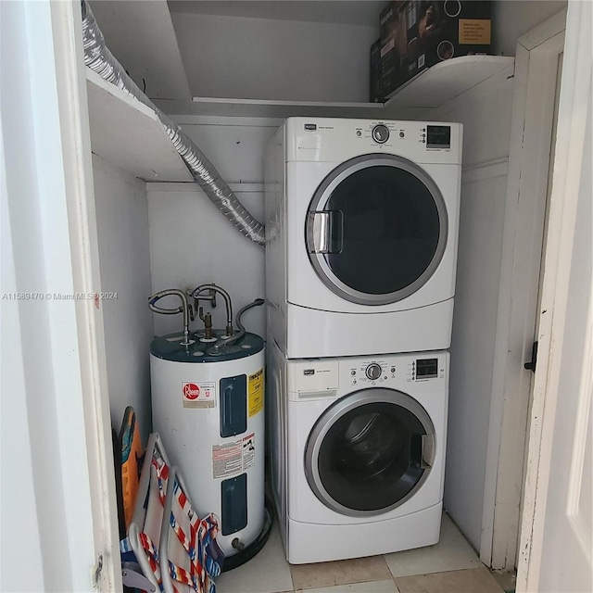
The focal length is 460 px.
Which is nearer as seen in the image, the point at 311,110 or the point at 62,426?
the point at 62,426

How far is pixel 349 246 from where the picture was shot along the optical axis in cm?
168

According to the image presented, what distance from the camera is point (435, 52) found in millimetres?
1784

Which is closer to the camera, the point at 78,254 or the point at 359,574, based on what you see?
the point at 78,254

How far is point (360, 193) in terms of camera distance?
65.7 inches

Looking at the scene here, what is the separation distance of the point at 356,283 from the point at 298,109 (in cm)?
100

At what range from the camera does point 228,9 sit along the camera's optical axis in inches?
87.3

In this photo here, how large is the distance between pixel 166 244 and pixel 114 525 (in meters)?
1.78

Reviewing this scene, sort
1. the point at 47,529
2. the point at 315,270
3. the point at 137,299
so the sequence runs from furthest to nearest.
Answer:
the point at 137,299, the point at 315,270, the point at 47,529

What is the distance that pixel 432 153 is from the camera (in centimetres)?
169

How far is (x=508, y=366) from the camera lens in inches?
68.6

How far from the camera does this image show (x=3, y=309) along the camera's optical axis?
22.7 inches

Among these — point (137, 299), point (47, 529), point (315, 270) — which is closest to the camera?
point (47, 529)

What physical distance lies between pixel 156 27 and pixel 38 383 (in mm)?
1212

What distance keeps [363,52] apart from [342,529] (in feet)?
7.52

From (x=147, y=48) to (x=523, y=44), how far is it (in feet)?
4.21

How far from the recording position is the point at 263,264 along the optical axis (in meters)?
2.50

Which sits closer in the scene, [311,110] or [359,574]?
[359,574]

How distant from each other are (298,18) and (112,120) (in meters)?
1.60

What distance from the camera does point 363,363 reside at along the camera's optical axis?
5.81 feet

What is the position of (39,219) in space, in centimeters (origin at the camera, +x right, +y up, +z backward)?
(-34, 10, -61)

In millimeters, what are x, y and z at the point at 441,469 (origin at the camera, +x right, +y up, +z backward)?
(606, -722, -1923)

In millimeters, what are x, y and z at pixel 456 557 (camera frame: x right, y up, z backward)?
(675, -1102, -1943)
